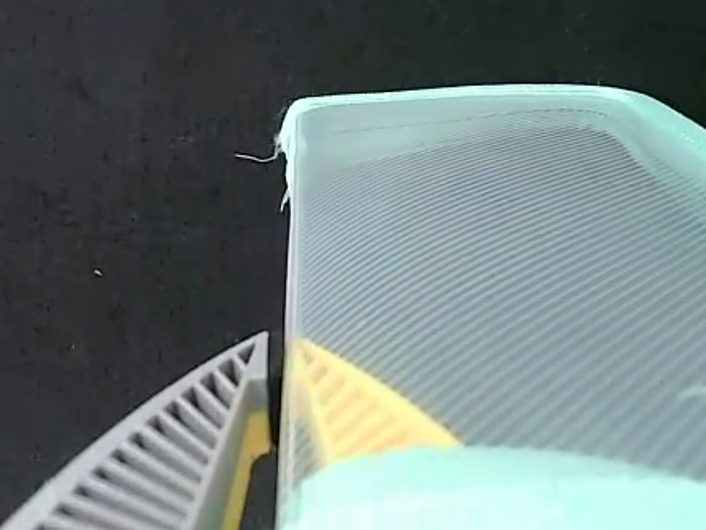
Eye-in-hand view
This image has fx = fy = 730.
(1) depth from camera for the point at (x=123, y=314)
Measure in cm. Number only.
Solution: 25.1
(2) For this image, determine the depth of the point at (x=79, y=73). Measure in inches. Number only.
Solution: 10.1
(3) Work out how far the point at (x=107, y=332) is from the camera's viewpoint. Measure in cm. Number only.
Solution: 25.1
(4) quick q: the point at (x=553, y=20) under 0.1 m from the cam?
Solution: no
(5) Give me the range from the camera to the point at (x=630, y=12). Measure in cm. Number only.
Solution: 25.1
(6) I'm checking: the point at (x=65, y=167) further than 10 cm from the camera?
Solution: yes
